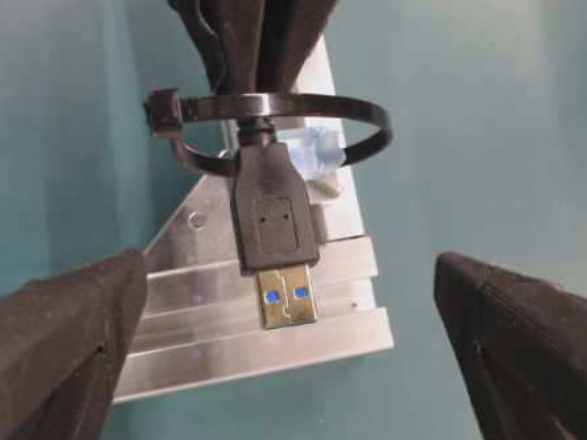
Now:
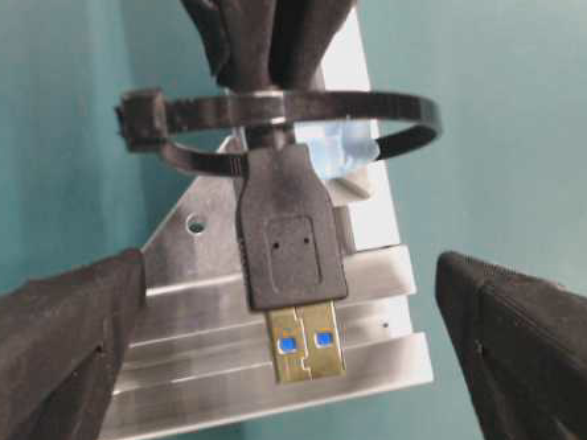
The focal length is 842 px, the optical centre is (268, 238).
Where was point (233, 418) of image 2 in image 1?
[228, 376]
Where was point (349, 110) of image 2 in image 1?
[319, 107]
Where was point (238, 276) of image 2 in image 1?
[232, 260]
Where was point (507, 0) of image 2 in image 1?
[453, 44]
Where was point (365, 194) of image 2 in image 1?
[335, 193]
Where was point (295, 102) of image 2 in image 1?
[276, 100]
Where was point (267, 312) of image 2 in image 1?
[256, 272]
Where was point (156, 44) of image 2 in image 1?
[162, 79]
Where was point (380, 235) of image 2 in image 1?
[348, 228]
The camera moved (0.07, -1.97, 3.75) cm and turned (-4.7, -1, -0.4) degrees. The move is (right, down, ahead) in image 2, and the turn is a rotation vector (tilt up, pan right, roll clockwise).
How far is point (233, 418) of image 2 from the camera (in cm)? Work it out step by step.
In image 1: (228, 376)
Lens distortion: small
Corrected for the turn = (228, 376) rotated by (4.7, 1, 0.4) degrees = (242, 306)
Shift in y = 306 - 418 = -112 px
Pixels from centre = 306 - 238 = 68 px
Depth = (focal length * move down - pixels from centre * move ahead) / shift = (842 * (-1.97) - 68 * 3.75) / (-112) = (-1658.74 - 255) / (-112) = -1913.74 / (-112) = 17.1 cm
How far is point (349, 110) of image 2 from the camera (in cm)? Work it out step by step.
In image 1: (319, 107)
Lens distortion: small
Corrected for the turn = (319, 107) rotated by (4.7, 1, 0.4) degrees = (336, 35)
Shift in y = 35 - 110 = -75 px
Pixels from centre = 35 - 238 = -203 px
Depth = (focal length * move down - pixels from centre * move ahead) / shift = (842 * (-1.97) - (-203) * 3.75) / (-75) = (-1658.74 - (-761.25)) / (-75) = -897.49 / (-75) = 12.0 cm
